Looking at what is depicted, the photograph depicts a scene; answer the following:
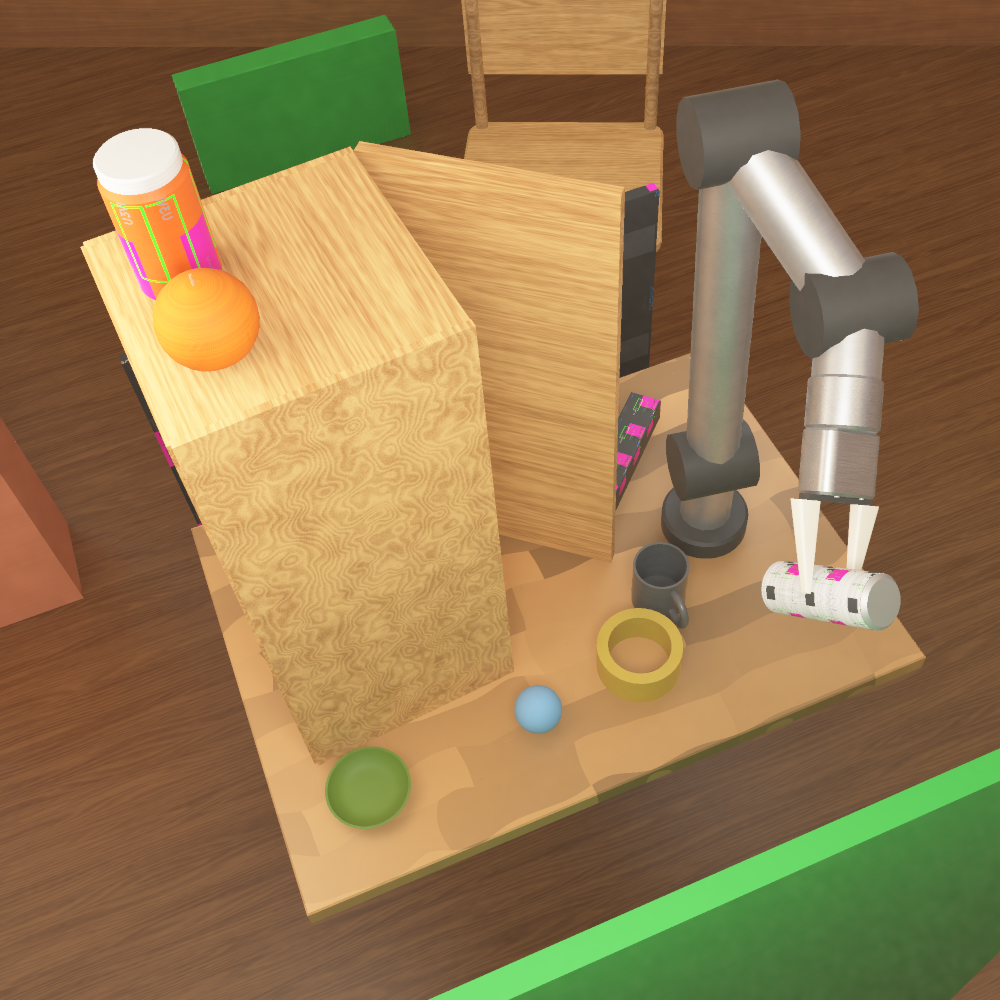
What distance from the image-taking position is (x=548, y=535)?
152.6 centimetres

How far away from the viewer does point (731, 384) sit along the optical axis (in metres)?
1.308

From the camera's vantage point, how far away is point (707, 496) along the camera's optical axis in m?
1.451

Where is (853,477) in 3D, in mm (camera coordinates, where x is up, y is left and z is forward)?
(21, -334, 1105)

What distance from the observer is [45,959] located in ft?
6.809

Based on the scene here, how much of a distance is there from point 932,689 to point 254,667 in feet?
4.629

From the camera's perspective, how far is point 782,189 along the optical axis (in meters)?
1.083

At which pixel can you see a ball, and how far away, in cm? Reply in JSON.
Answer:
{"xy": [538, 709], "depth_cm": 135.5}

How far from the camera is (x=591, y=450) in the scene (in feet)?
4.434

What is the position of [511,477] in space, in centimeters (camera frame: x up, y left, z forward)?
(2.8, -1.4, 145.0)

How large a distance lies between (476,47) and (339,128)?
0.902m

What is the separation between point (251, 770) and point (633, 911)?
161.3 centimetres

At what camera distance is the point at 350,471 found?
102.0 centimetres

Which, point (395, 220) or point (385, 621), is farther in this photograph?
point (385, 621)

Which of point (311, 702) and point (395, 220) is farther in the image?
point (311, 702)

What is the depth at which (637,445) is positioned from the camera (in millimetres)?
1594

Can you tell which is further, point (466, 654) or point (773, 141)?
point (466, 654)

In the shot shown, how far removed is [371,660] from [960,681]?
1460 mm

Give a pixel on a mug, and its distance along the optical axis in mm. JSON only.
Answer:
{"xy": [661, 572], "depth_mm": 1504}
